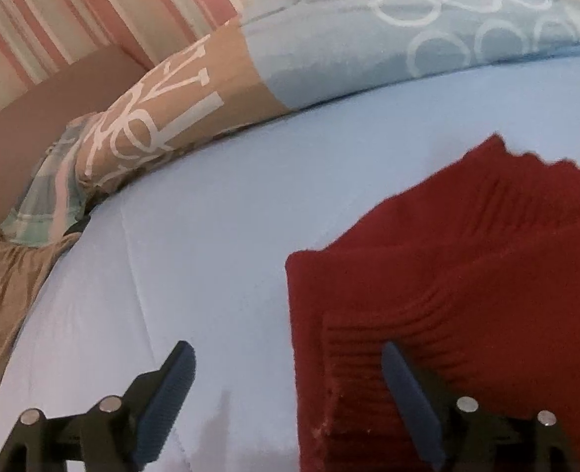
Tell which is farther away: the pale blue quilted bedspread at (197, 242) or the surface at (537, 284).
the pale blue quilted bedspread at (197, 242)
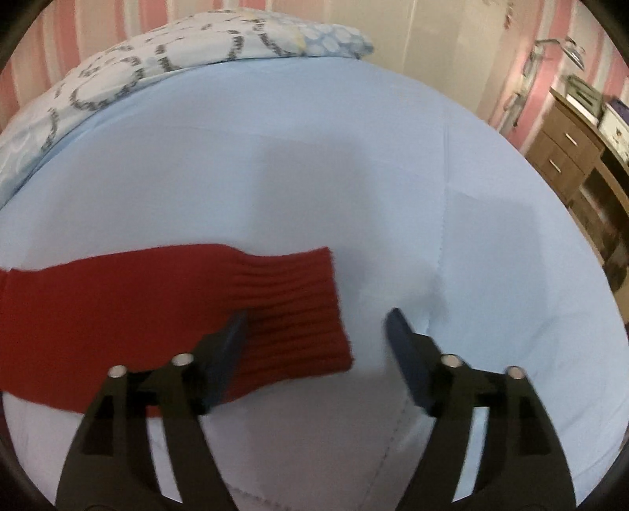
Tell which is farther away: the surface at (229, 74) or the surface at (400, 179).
the surface at (229, 74)
